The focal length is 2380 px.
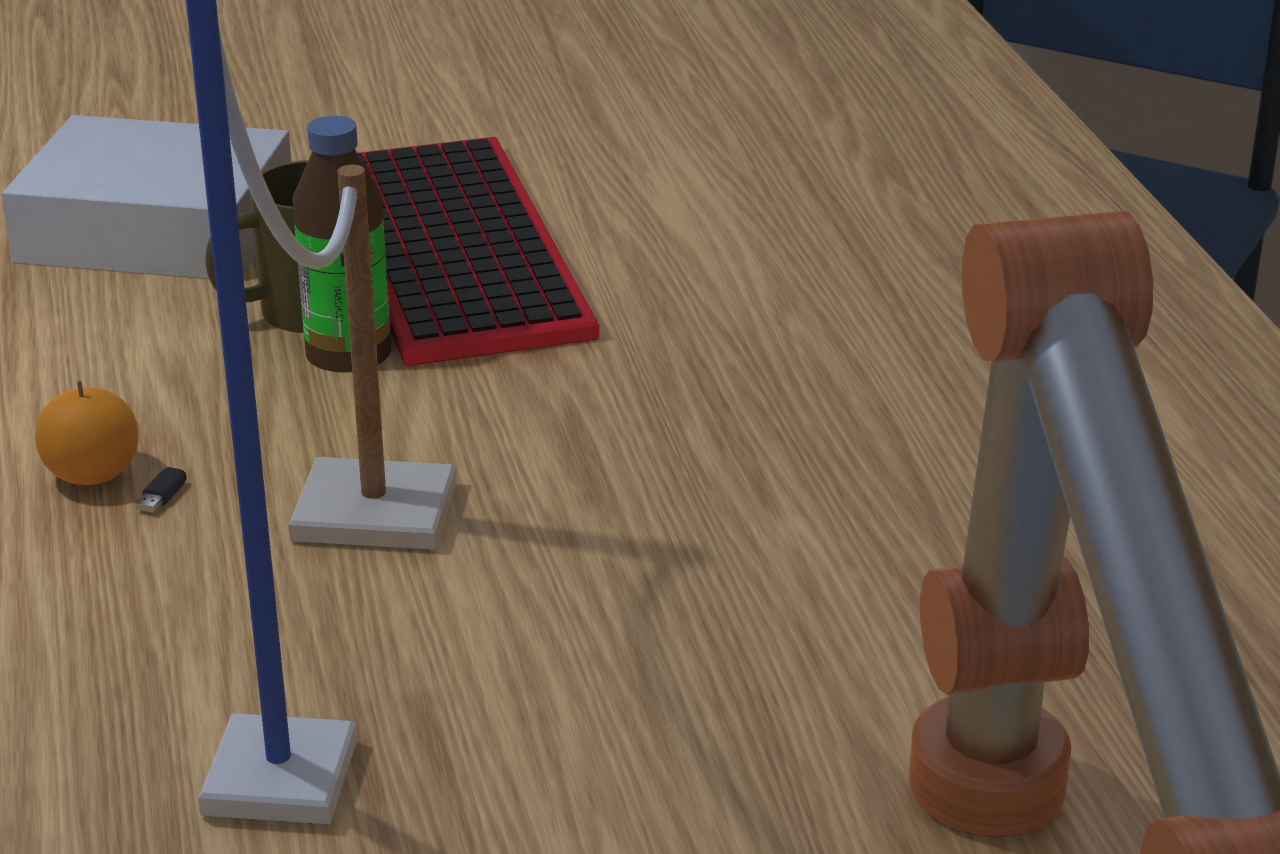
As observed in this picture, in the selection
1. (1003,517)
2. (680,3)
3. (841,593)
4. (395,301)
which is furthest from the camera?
(680,3)

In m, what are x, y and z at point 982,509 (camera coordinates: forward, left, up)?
(1.069, -0.154, -0.037)

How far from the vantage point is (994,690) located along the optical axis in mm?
1119

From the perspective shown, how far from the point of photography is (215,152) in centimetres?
100.0

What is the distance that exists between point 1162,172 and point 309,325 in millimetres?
1629

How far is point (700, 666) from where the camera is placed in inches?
49.79

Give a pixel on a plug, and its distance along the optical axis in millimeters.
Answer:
(161, 489), 1393 millimeters

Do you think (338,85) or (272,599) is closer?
(272,599)

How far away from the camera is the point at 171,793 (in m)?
1.18

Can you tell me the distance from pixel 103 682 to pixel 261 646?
0.16m

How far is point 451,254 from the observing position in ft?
5.34

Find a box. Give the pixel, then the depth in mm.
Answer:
(125, 197), 1619 mm

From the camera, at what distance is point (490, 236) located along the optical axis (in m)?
1.65

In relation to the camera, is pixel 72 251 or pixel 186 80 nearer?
pixel 72 251

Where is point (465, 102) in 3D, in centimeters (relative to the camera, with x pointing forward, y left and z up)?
(188.6, 13.8, 25.7)

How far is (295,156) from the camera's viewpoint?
1.80 meters

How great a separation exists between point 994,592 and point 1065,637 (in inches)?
1.71

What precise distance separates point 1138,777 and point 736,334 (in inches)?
19.09

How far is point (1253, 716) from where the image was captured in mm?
894
